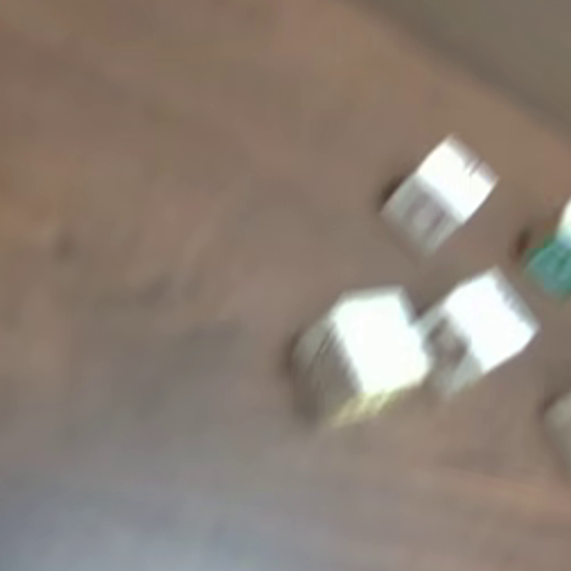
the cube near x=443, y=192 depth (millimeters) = 312
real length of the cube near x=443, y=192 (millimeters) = 46
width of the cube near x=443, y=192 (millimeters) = 28
